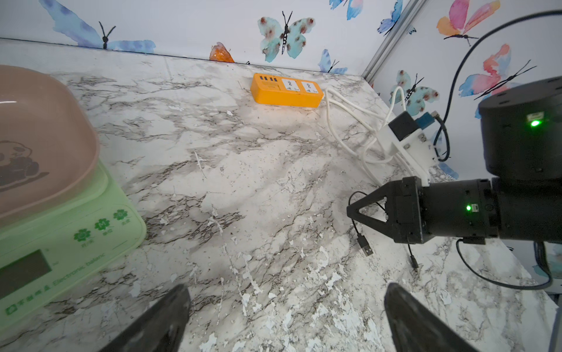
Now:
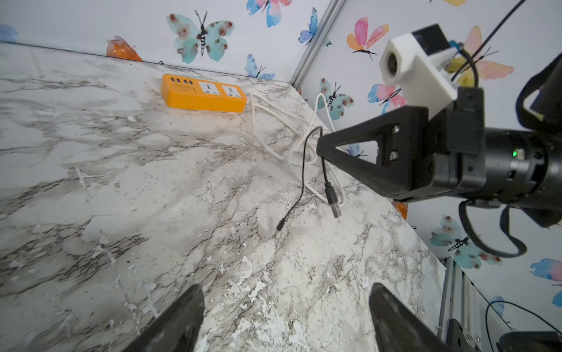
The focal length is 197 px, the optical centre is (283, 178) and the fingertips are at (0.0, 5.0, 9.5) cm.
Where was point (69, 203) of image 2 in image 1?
[192, 180]
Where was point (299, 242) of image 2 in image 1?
[373, 242]
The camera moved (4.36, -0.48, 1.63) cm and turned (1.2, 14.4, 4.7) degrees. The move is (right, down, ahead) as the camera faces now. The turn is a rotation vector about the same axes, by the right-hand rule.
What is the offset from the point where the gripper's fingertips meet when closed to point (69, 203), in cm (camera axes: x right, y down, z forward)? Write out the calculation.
In image 1: (192, 180)
Lens distortion: small
With the camera's turn undone = (192, 180) rotated by (-1.2, -14.4, -4.7) degrees = (123, 196)
Parallax in x = 123 - 69 = 54 px
Pixels from centre = 123 - 283 = -160 px
Depth = (focal length * move right - pixels from centre * move ahead) / parallax = (197 * 4.36 - (-160) * 1.63) / 54 = (858.92 - (-260.8)) / 54 = 1119.72 / 54 = 20.7 cm
Right of the camera ≈ -22.6 cm
Down from the camera ≈ 2.4 cm
Offset = (right, down, depth) - fingertips = (-22.6, 2.4, 20.7) - (0.0, 5.0, 9.5) = (-22.6, -2.6, 11.2) cm
Is that point where the fingertips would close? no
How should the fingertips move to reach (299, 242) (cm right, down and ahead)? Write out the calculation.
In image 1: (373, 242)
Lens distortion: small
With the camera's turn undone = (373, 242) rotated by (-1.2, -14.4, -4.7) degrees = (323, 236)
Parallax in x = 323 - 299 = 24 px
Pixels from centre = 323 - 283 = 40 px
Depth = (focal length * move right - pixels from centre * move ahead) / parallax = (197 * 4.36 - 40 * 1.63) / 24 = (858.92 - 65.2) / 24 = 793.72 / 24 = 33.1 cm
Right of the camera ≈ 2.6 cm
Down from the camera ≈ 9.9 cm
Offset = (right, down, depth) - fingertips = (2.6, 9.9, 33.1) - (0.0, 5.0, 9.5) = (2.6, 4.9, 23.6) cm
Is that point where the fingertips would close? no
